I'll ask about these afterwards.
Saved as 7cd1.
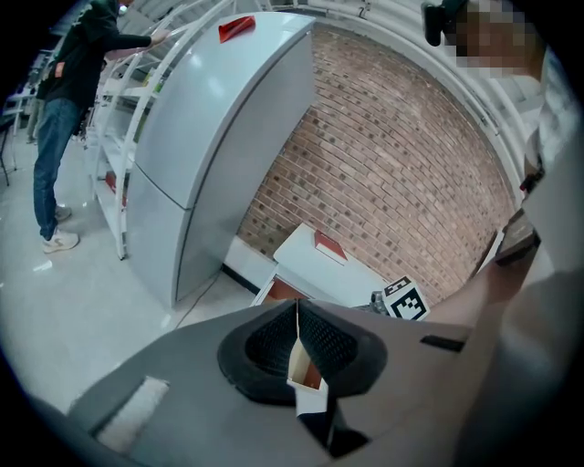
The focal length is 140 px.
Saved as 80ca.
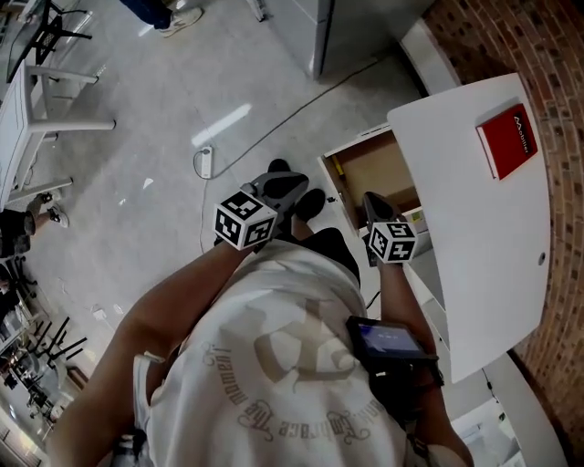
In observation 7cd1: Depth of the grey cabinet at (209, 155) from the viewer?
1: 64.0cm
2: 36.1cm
2

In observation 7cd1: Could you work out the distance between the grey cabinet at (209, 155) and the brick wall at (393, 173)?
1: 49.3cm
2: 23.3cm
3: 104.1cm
3

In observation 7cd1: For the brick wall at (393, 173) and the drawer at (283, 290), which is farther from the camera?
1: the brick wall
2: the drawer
1

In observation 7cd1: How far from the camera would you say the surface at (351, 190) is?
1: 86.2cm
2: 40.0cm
1

